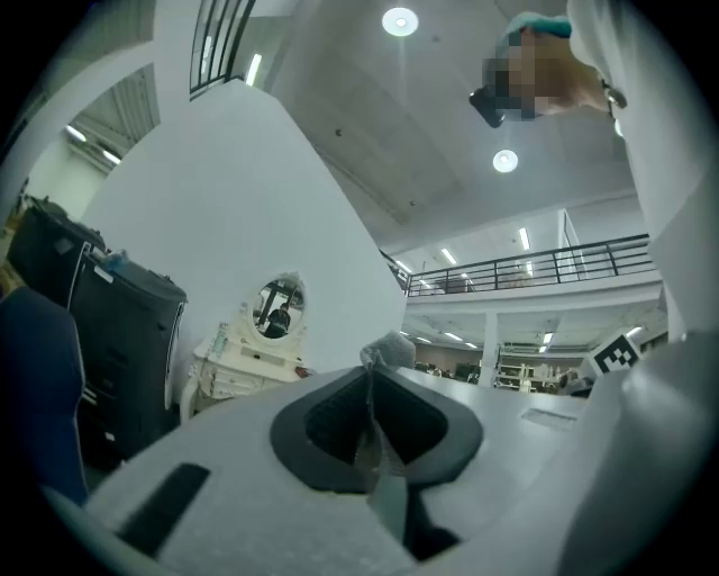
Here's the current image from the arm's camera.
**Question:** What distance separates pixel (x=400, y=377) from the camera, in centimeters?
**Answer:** 8.9

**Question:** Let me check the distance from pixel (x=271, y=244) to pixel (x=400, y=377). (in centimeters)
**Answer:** 174.2

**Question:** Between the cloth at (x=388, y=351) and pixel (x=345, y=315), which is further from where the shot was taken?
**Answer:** pixel (x=345, y=315)

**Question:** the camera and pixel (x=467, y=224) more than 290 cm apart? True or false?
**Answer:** True

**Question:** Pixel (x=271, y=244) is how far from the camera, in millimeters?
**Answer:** 1505

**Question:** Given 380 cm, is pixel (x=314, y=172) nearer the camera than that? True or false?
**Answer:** True

